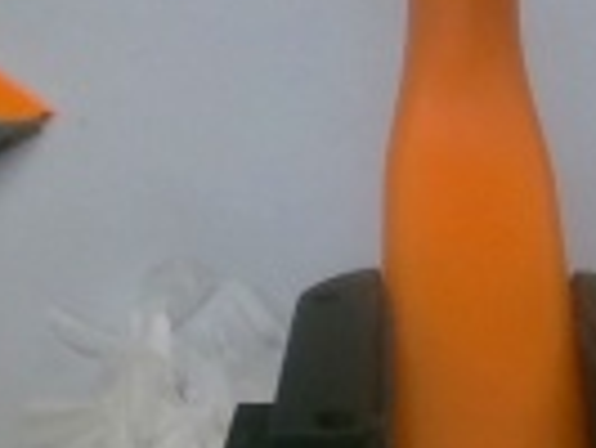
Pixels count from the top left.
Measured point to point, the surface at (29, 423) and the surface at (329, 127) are 109 mm apart.
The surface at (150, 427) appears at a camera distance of 214 mm.
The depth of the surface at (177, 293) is 239 mm.
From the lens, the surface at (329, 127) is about 268 mm away.
